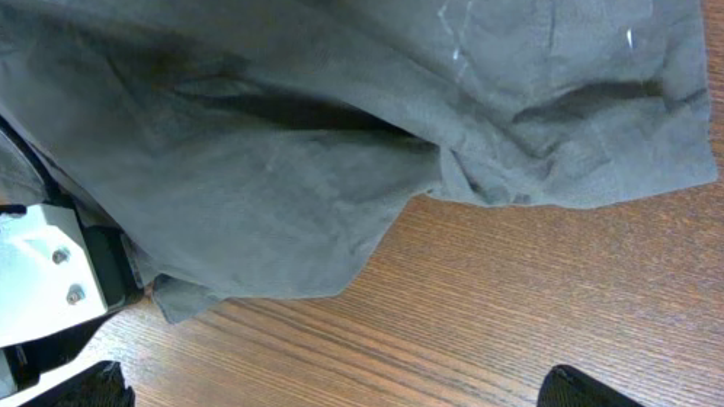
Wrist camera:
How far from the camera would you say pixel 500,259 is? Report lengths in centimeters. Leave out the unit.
27.6
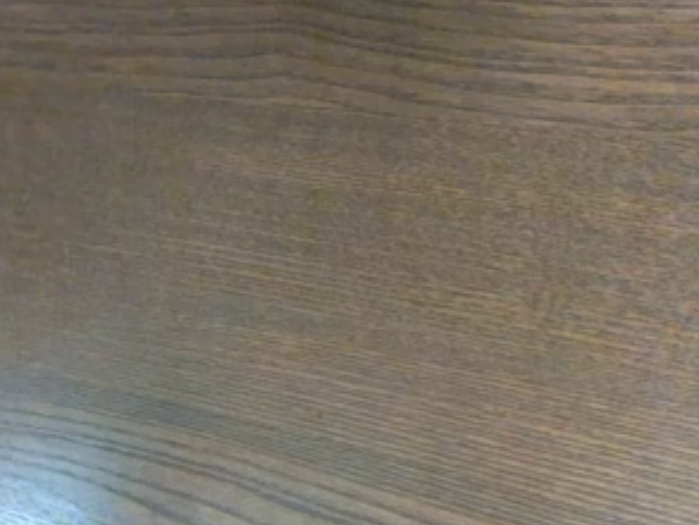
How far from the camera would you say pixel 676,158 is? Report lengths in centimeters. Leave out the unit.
22.8
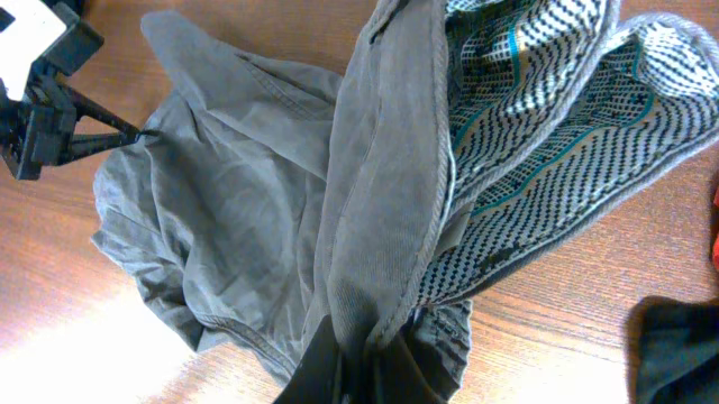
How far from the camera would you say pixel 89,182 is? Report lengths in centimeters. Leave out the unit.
45.4
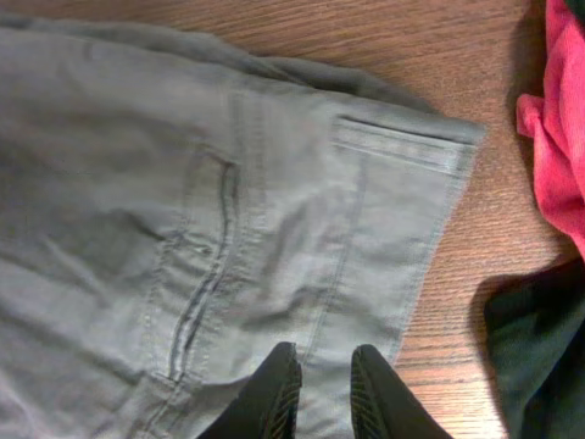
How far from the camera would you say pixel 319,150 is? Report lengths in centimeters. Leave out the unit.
21.5
